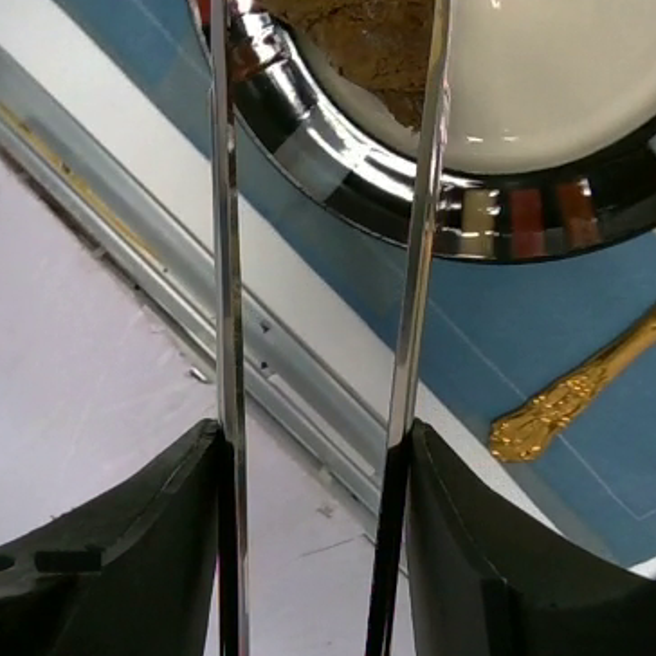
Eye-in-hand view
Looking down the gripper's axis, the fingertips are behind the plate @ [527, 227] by 12.4 cm.
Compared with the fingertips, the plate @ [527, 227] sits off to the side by 7.3 cm right.
